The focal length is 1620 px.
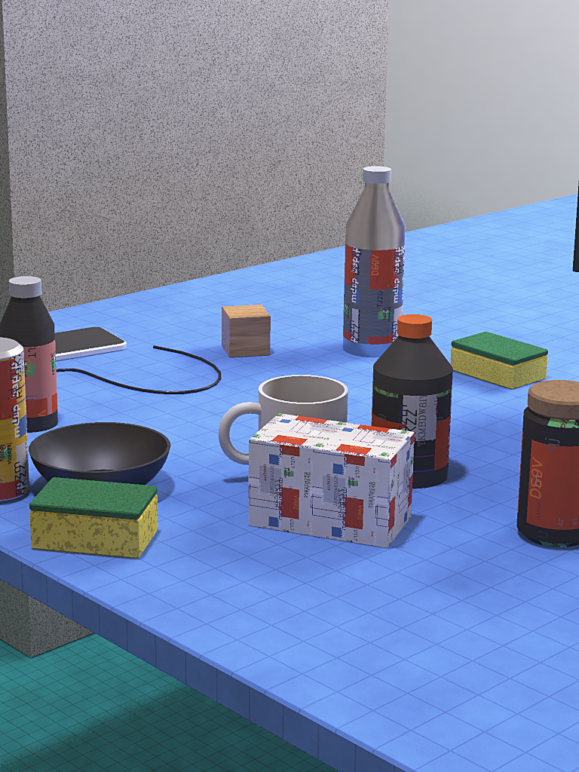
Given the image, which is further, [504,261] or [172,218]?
[172,218]

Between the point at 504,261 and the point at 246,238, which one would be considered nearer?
the point at 504,261

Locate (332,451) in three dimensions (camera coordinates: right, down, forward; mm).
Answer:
(34, 52, 1291)

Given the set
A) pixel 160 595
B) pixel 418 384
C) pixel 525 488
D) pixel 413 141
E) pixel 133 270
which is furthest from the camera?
pixel 413 141

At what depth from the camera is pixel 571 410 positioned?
126.5 centimetres

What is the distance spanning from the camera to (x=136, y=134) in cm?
244.2

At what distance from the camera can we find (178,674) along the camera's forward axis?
1.150 meters

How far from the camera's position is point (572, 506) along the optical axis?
1.289 metres

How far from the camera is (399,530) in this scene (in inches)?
52.29

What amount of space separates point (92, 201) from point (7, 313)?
92.1cm

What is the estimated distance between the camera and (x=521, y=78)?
3834 millimetres

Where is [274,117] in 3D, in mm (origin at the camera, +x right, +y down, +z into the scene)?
(-25, -434, 2630)

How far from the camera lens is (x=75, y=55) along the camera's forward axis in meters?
2.330

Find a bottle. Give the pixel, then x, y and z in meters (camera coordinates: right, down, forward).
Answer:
(38,350), at (-0.235, -0.033, 1.518)

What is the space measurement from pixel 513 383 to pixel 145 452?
433mm

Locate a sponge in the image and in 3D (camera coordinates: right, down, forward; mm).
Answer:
(93, 517), at (-153, 103, 1271)

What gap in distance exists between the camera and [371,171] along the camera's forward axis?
1.729m

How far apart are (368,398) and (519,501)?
1.169ft

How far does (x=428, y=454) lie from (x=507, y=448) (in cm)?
13.4
